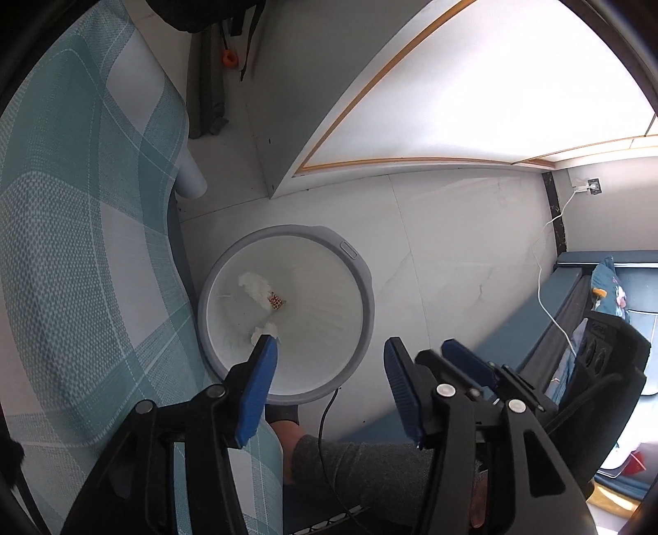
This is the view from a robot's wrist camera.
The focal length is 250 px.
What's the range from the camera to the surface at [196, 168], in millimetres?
It's roughly 265mm from the lens.
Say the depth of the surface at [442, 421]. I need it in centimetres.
Estimated at 6.5cm.
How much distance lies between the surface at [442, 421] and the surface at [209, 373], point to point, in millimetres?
They're about 226mm apart.
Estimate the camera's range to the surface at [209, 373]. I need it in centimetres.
It's 22.2cm away.
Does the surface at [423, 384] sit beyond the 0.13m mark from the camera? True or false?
False
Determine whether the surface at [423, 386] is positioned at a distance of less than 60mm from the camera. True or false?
False
